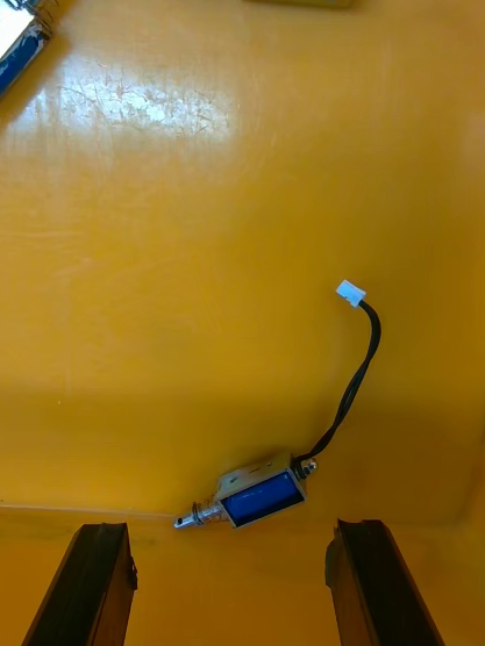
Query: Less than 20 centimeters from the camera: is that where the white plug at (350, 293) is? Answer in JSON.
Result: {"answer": true}
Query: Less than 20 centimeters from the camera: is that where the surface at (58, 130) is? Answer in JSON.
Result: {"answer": true}
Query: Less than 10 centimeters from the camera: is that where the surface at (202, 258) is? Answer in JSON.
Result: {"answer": false}
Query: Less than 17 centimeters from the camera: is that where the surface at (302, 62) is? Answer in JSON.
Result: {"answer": true}
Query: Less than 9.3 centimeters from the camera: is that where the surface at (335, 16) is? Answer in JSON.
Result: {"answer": false}
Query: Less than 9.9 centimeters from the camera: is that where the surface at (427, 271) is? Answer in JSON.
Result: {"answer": false}
